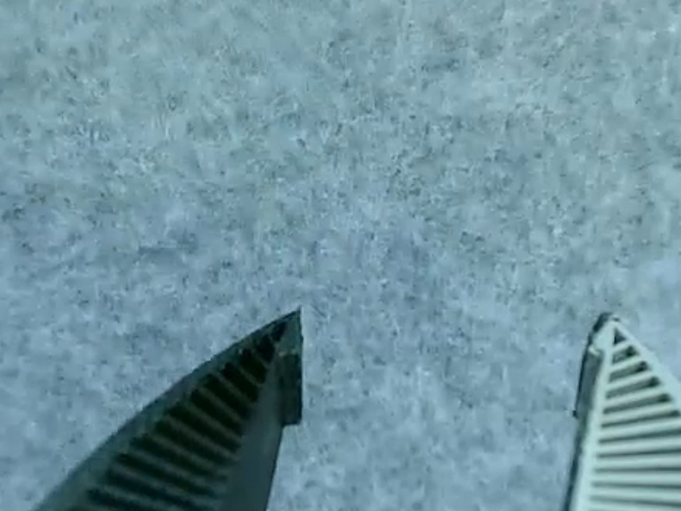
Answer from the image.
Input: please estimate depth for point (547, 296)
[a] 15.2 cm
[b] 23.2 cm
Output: a
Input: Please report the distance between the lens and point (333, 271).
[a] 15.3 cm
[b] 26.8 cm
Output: a
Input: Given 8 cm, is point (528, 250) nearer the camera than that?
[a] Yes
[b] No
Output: b
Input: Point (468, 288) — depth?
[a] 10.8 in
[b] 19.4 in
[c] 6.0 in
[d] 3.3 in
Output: c
